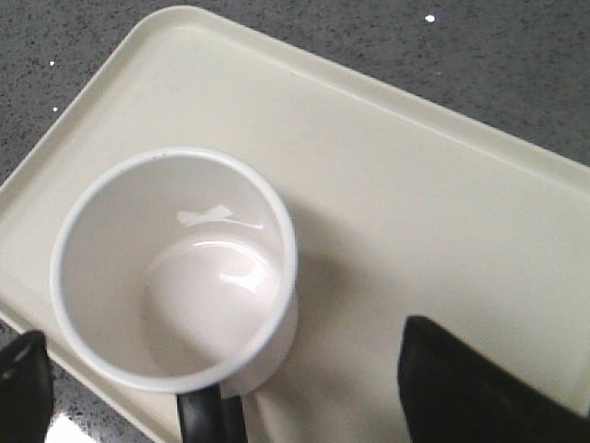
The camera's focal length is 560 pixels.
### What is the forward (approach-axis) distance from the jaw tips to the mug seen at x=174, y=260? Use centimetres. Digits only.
16.8

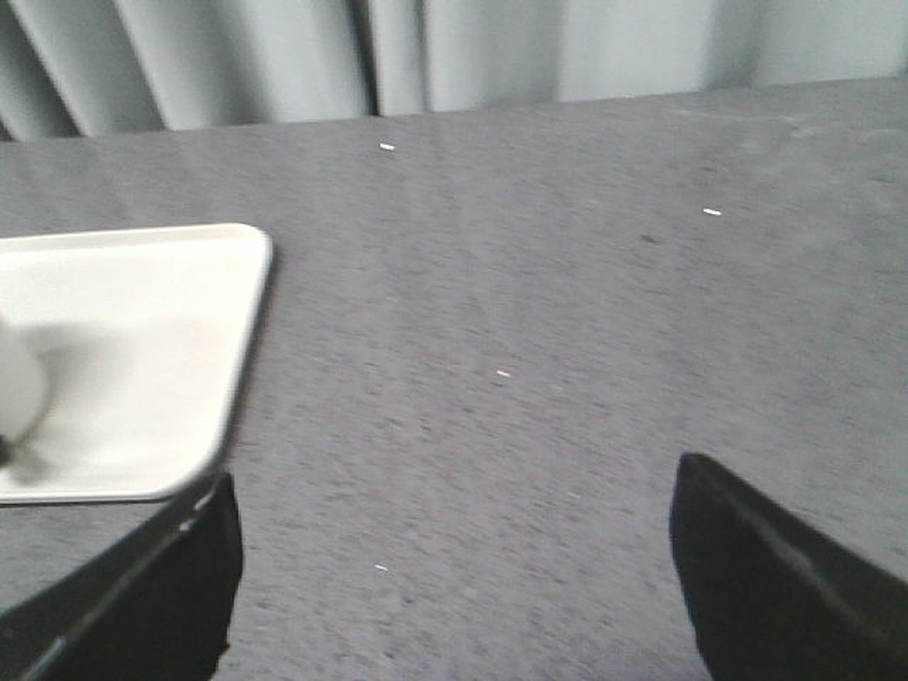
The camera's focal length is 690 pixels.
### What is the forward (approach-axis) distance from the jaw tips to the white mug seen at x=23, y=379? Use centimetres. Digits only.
26.6

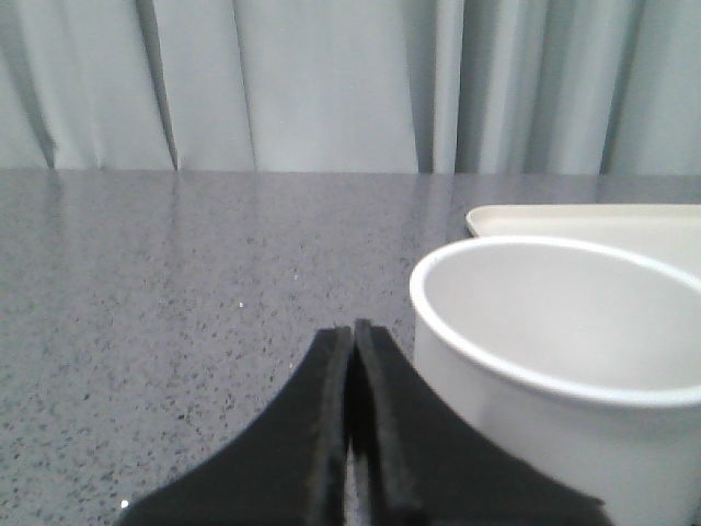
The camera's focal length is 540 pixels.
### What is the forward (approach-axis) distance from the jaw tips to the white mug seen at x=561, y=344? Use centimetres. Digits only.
8.2

